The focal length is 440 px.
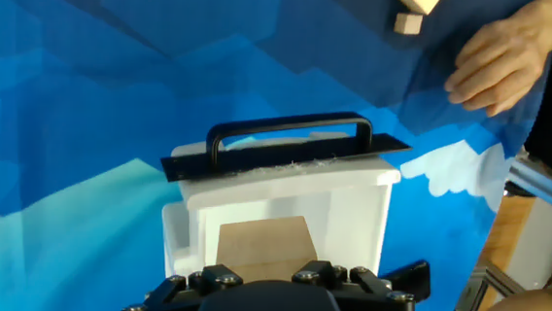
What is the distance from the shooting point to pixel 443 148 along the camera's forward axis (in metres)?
0.58

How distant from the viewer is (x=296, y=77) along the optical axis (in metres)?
0.48

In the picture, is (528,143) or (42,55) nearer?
(42,55)

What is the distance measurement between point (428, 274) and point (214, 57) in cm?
44.8

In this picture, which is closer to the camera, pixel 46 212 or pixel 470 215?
pixel 46 212

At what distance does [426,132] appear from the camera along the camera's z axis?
564mm

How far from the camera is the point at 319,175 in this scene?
322mm

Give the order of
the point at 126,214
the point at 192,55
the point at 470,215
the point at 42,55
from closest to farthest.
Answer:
the point at 42,55 < the point at 192,55 < the point at 126,214 < the point at 470,215

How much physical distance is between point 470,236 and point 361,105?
0.968ft

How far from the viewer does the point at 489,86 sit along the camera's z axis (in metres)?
0.47

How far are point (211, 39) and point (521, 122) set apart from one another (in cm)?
44.3

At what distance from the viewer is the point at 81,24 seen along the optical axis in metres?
0.39

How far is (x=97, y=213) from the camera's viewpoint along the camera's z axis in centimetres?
45.8

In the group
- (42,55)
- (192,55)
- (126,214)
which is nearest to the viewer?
(42,55)

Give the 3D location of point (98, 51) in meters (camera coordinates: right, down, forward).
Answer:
(-0.164, -0.095, 0.405)

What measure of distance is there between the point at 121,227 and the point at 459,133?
435 millimetres

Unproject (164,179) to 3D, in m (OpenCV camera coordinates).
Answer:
(-0.119, 0.026, 0.470)

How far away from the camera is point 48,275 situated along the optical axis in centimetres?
46.3

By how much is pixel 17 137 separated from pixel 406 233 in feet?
1.59

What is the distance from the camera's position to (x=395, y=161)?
564 mm

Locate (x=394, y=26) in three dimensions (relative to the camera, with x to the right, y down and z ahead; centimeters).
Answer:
(13.3, -14.5, 49.5)

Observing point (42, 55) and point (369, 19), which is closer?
point (42, 55)

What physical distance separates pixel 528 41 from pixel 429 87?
0.373 feet
